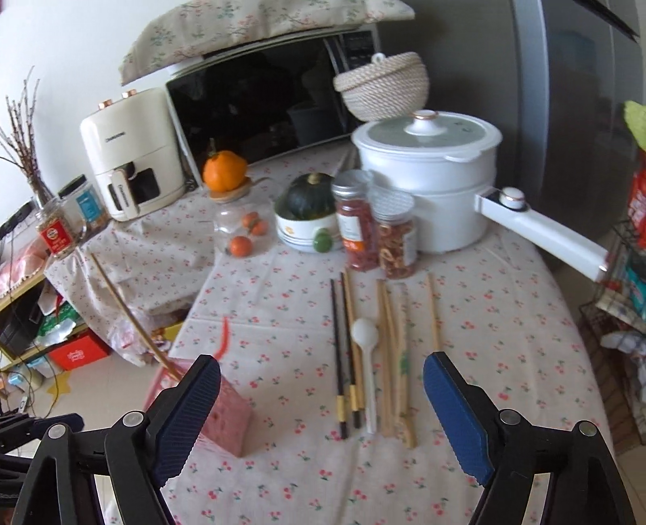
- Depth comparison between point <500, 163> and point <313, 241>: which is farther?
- It would be point <500, 163>.
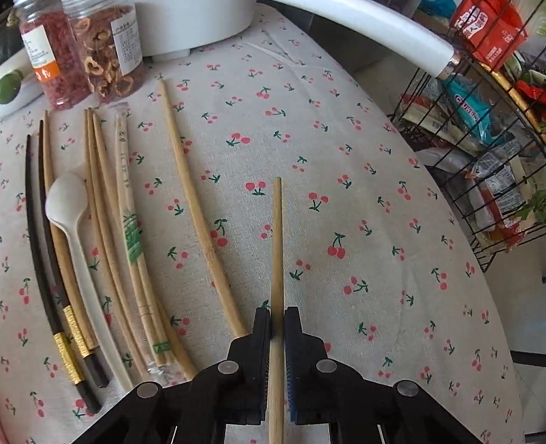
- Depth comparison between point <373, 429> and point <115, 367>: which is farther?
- It would be point <115, 367>.
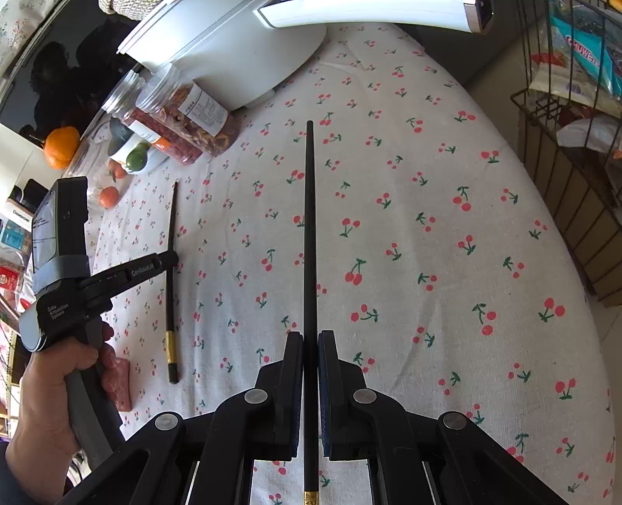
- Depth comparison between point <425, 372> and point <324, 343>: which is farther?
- It would be point <425, 372>.
